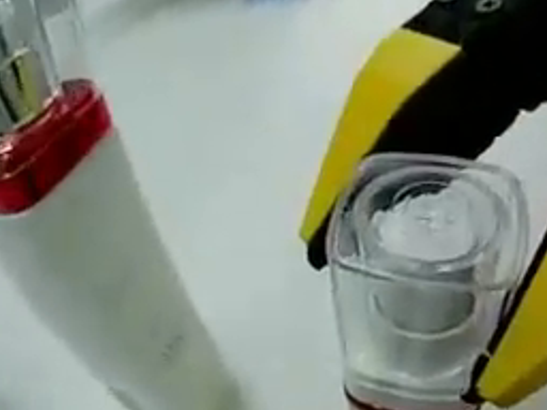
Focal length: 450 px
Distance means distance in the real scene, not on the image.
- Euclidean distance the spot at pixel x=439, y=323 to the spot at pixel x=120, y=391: 4.5 inches
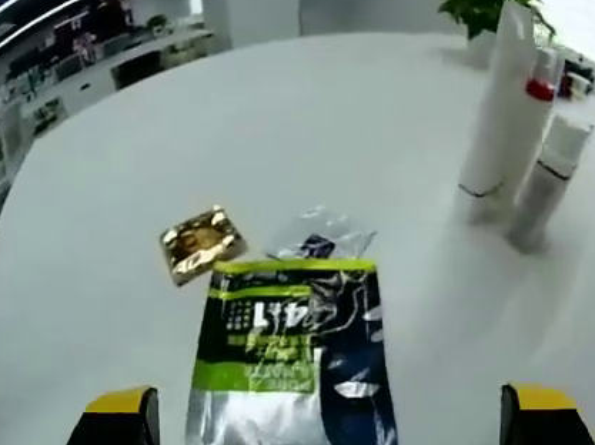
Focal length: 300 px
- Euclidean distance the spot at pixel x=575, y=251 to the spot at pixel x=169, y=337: 14.1 inches
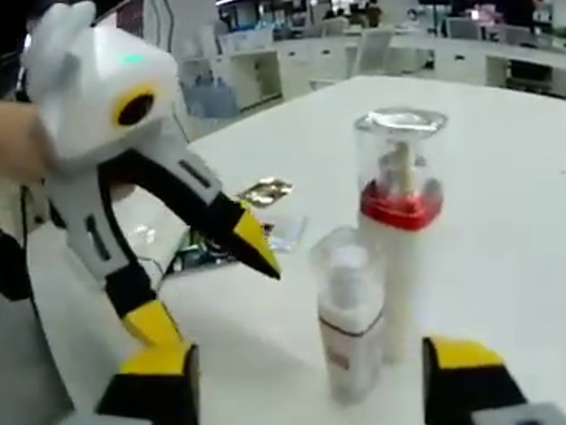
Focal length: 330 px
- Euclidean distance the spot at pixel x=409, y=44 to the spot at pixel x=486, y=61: 26.3 inches
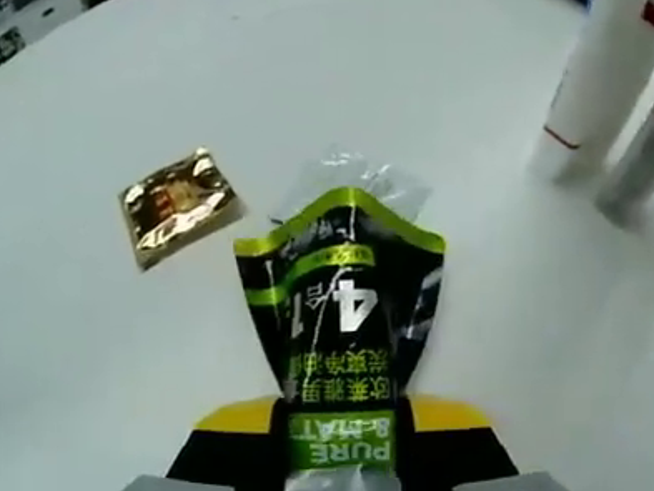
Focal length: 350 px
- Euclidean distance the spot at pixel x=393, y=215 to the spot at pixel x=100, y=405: 6.1 inches
